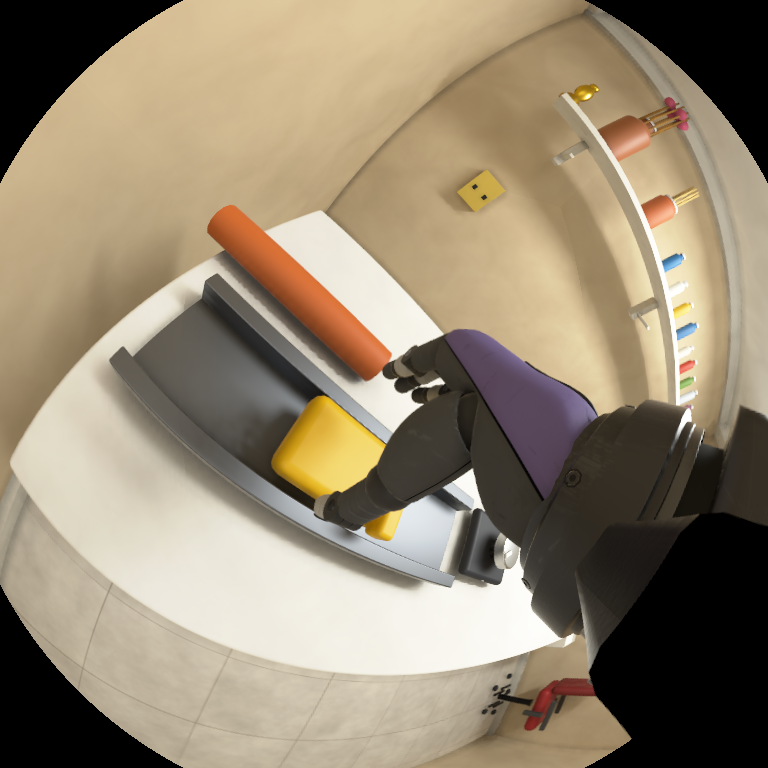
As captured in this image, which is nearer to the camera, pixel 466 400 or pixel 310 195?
pixel 466 400

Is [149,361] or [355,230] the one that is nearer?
[149,361]

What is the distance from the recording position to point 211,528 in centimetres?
18.8

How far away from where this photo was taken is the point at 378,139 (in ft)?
3.324

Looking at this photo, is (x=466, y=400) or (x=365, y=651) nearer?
(x=466, y=400)

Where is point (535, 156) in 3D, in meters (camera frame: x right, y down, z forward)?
(0.828, -1.244, 0.865)

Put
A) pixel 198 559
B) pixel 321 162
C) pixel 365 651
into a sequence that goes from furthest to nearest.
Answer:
1. pixel 321 162
2. pixel 365 651
3. pixel 198 559

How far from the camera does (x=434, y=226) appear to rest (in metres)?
1.413

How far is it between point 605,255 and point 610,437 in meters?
1.847

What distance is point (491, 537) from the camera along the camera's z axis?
406 millimetres

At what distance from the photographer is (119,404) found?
16.2 cm

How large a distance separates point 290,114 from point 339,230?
1.790 feet

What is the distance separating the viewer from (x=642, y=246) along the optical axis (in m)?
0.743

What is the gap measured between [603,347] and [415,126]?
195.4 centimetres

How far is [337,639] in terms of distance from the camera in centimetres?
20.6

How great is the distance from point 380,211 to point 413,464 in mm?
1786

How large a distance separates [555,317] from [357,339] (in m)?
1.741

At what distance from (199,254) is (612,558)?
3.886ft

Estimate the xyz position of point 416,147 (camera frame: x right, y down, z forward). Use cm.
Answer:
(18.9, -137.5, 107.0)

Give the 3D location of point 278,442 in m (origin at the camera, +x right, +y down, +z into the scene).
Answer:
(-0.110, 0.061, 0.252)

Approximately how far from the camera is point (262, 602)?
0.601 ft

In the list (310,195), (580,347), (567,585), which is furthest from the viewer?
(580,347)

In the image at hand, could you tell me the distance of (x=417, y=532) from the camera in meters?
0.324
